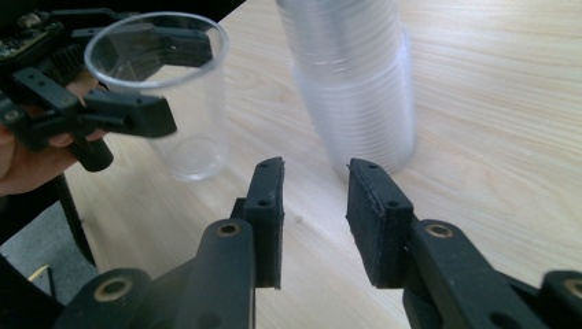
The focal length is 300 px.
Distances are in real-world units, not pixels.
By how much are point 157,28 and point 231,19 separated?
0.373 metres

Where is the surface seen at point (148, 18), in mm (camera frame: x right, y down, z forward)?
(-88, -92, 185)

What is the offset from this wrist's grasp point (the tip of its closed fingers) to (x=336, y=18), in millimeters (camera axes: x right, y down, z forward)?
(13, -77, 27)

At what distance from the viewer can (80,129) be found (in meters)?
0.149

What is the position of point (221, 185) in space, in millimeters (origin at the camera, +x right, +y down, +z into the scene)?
(-64, 19, 279)

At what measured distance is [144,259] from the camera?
25.9 centimetres

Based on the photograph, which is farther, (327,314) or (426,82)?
(426,82)

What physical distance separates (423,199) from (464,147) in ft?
0.170

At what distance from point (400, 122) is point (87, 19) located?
0.214m

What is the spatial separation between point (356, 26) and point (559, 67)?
19.0cm

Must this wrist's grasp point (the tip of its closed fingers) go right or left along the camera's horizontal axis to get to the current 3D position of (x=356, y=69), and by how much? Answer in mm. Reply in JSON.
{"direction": "right", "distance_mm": 26}

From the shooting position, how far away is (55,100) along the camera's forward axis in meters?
0.143

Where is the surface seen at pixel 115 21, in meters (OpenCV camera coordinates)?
(-0.114, -0.094, 0.193)

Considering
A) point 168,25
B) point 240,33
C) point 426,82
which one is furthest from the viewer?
point 240,33

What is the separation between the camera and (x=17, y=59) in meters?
0.158

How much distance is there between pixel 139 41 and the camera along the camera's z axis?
0.608 feet

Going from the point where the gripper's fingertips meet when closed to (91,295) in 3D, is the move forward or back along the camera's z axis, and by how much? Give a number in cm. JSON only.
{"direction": "back", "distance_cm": 5.7}

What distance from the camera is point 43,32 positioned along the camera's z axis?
17.4cm

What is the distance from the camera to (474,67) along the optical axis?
0.253 metres

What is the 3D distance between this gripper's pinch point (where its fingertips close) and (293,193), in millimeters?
132

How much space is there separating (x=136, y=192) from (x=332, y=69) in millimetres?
261

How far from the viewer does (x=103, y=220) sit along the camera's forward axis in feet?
1.025

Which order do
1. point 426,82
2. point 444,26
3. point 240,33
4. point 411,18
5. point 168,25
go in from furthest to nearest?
point 240,33
point 411,18
point 444,26
point 426,82
point 168,25

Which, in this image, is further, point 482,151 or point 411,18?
point 411,18

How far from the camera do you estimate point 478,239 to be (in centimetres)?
17.4

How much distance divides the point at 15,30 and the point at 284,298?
0.739ft

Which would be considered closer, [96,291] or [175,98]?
[96,291]
